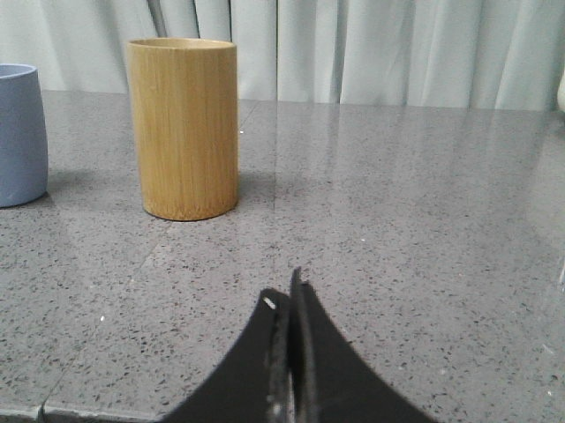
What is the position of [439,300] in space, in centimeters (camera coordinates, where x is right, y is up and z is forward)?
(9.5, -5.9, 26.0)

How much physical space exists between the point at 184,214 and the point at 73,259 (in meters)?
0.08

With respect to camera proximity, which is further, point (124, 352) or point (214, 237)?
point (214, 237)

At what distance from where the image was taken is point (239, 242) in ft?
1.04

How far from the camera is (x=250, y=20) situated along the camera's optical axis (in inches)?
27.76

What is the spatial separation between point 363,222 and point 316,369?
281mm

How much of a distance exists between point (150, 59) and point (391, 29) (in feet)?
1.65

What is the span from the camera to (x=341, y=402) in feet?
0.21

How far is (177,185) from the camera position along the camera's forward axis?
33.1cm

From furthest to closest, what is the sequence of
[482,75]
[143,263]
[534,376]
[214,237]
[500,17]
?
[482,75]
[500,17]
[214,237]
[143,263]
[534,376]

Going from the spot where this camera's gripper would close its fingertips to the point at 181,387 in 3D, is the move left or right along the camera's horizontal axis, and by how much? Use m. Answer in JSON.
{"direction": "left", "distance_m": 0.048}

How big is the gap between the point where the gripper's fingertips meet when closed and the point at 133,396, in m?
0.12

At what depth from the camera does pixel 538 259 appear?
30.4 centimetres

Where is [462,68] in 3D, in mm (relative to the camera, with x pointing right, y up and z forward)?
(288, 211, 693)

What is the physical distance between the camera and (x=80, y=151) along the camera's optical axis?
497 mm

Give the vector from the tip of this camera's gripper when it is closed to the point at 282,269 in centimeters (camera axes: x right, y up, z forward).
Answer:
(-0.1, -1.3, 17.1)

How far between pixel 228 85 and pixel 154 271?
0.473 feet

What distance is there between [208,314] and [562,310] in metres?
0.20

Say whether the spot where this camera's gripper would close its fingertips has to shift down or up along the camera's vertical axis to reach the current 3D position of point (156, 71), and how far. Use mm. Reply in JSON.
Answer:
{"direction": "up", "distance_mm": 120}

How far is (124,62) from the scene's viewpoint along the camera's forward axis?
2.469ft

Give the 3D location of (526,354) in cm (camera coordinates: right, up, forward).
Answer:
(12.5, -7.8, 22.2)

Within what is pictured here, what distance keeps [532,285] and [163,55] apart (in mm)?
280

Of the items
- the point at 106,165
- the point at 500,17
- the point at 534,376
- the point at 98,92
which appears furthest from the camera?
the point at 98,92

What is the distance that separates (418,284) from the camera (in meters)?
0.28

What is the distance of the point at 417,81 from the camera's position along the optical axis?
0.72 m

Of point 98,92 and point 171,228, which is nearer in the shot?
point 171,228
